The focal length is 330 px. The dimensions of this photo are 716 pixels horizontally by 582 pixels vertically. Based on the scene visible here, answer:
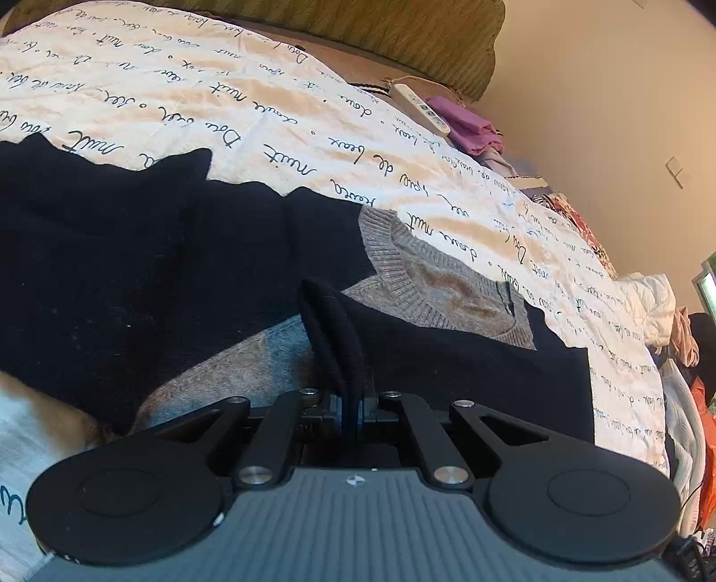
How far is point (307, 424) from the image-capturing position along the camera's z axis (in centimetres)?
9.8

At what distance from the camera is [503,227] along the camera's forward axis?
0.399 metres

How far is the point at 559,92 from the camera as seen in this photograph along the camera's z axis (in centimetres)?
135.4

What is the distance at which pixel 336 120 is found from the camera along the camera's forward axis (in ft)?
1.037

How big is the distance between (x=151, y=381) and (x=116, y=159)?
0.146 meters

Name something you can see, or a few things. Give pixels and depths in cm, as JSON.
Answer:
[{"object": "bedspread", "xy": [269, 103], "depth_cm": 27.3}]

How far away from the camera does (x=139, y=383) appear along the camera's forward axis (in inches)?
4.08

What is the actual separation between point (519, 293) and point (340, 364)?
27.3 centimetres

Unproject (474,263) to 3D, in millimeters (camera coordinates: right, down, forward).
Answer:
(119, -38, 313)

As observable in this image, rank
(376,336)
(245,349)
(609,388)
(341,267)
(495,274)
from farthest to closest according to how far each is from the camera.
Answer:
1. (609,388)
2. (495,274)
3. (341,267)
4. (376,336)
5. (245,349)

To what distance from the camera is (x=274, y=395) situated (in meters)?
0.143

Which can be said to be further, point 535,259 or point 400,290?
point 535,259

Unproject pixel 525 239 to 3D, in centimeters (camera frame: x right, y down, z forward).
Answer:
(23.8, -8.7, 41.4)

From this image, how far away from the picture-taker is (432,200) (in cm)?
33.2

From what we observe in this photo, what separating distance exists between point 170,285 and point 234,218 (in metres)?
0.062

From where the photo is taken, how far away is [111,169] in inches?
5.77

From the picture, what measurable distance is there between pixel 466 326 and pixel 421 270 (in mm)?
56

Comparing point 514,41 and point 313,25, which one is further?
point 514,41
